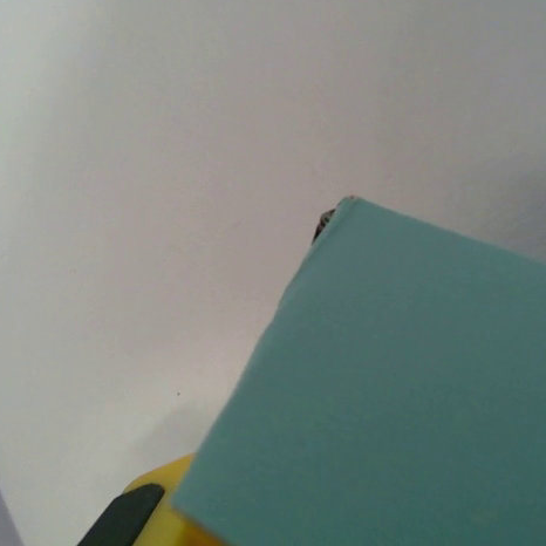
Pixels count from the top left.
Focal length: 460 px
Robot: what's my move to the teal card seen at (462, 394) in my own frame, on all axes? Roughly is fine.
Right 2 centimetres / up 3 centimetres / back 3 centimetres

